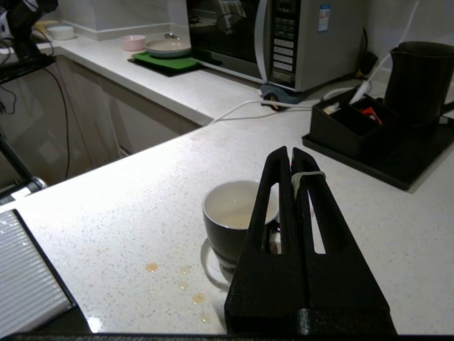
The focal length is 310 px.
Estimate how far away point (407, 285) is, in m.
0.39
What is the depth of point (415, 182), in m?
0.55
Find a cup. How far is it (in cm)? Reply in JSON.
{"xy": [228, 202], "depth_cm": 38.9}
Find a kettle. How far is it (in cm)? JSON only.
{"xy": [425, 60], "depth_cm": 61.0}
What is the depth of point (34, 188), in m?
1.11
